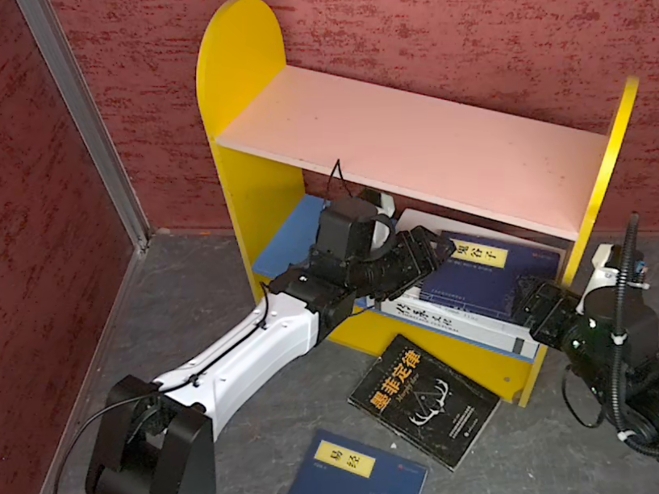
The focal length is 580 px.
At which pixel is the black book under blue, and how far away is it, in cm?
(440, 406), 96.4 cm
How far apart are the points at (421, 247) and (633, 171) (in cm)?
62.9
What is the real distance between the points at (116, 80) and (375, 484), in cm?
81.2
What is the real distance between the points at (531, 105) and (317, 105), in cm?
41.2
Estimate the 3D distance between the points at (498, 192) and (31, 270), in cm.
72.3
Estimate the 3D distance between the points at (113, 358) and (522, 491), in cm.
73.8
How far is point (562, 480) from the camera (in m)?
0.907
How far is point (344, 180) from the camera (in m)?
0.755
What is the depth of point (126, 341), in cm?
106.8
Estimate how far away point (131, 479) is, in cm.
48.9
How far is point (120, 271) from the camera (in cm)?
122.7
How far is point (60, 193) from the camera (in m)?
0.992
